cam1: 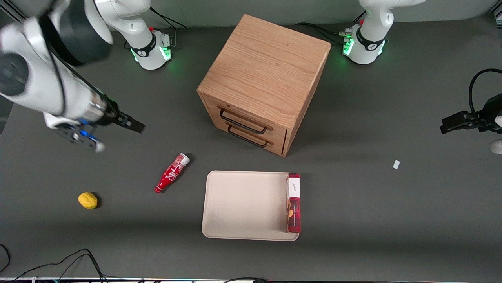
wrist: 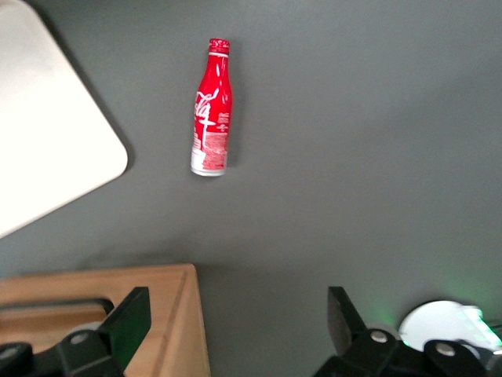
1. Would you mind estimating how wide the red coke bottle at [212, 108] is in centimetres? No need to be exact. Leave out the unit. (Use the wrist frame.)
5
